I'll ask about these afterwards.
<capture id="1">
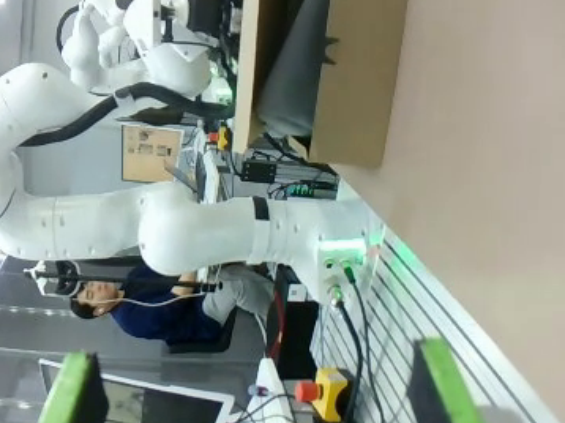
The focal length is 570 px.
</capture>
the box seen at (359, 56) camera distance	605 mm.
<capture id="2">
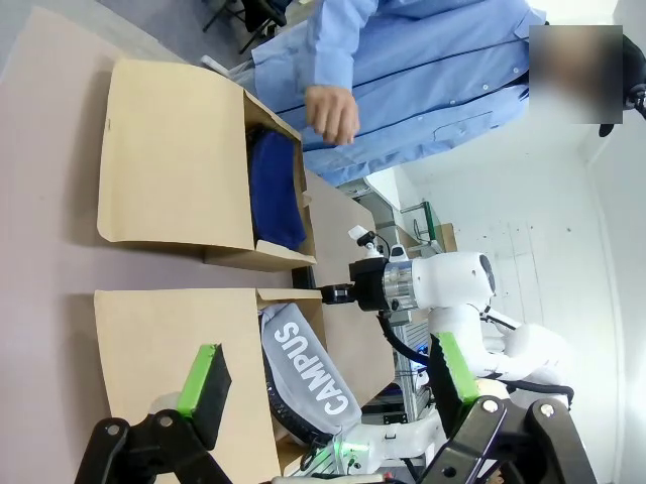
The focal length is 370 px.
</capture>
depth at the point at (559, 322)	3242 mm.
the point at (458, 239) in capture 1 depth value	457 mm.
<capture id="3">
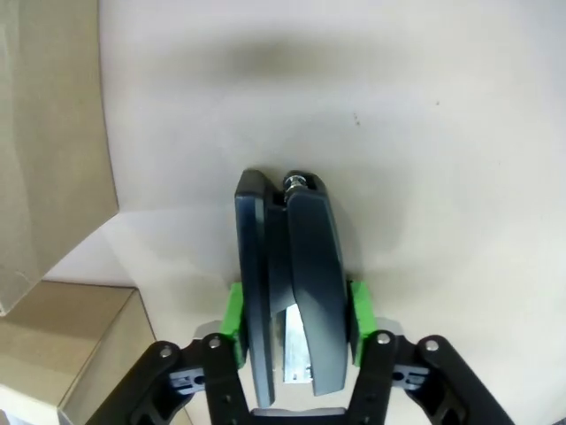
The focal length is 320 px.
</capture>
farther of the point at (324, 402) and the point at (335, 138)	The point at (324, 402).
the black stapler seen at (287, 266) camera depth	116 mm.
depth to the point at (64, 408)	83 mm.
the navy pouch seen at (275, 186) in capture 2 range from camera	557 mm.
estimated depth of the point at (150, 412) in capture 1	1004 mm.
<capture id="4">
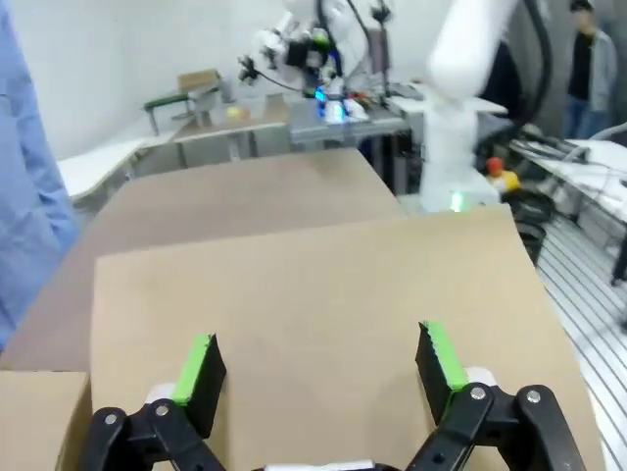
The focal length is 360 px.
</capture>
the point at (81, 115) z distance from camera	2054 mm.
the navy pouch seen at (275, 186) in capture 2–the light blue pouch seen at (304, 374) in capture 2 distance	286 mm.
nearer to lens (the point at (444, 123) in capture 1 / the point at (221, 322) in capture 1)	The point at (444, 123) in capture 1.
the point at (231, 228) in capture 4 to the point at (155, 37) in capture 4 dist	3340 mm.
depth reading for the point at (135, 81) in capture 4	2993 mm.
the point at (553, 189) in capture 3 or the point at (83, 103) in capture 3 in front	The point at (83, 103) in capture 3.
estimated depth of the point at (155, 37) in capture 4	2837 mm.
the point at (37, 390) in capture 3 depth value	87 mm.
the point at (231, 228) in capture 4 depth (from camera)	536 mm.
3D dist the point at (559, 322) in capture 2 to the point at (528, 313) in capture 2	377 mm.
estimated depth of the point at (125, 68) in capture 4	2782 mm.
